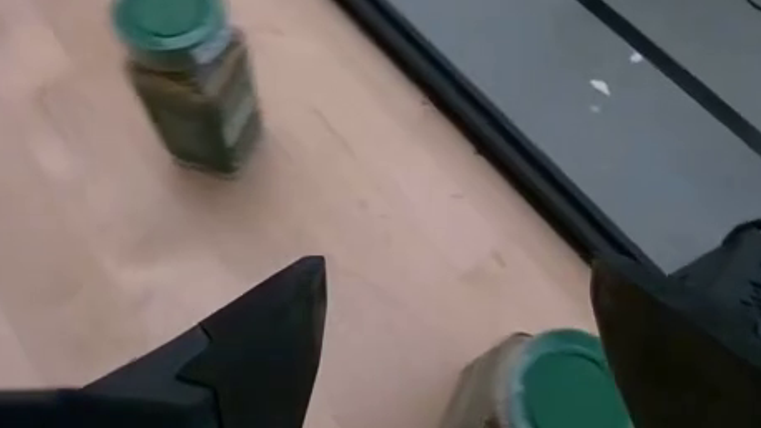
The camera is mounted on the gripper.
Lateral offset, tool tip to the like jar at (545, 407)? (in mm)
right by 33

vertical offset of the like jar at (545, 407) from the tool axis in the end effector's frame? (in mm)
down by 66

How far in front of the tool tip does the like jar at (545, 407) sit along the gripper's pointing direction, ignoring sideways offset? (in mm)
35

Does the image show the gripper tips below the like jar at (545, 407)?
no

